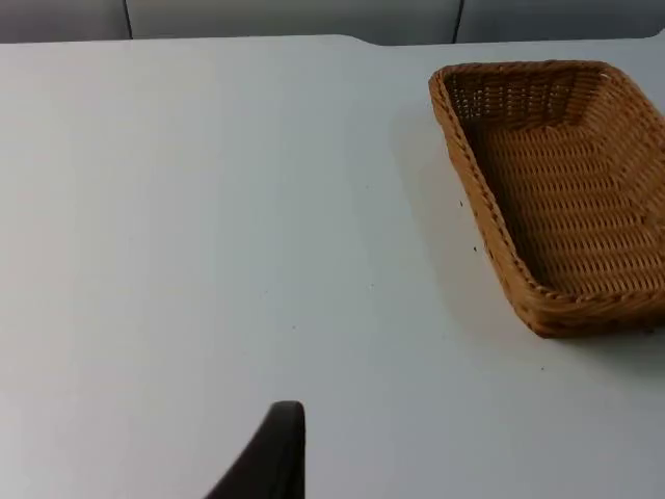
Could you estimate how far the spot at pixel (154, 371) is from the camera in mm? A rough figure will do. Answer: 450 millimetres
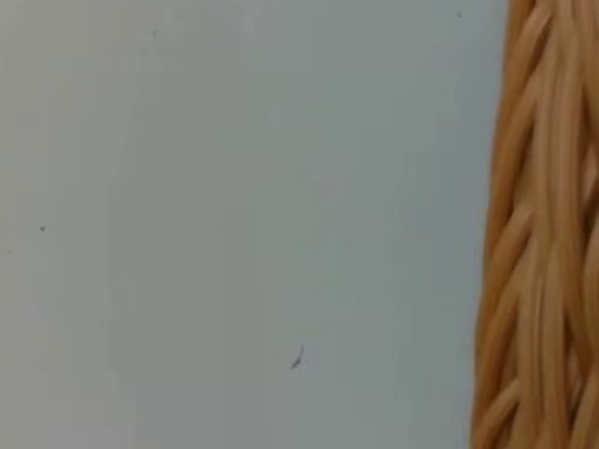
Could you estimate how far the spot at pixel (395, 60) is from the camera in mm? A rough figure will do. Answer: 281 millimetres
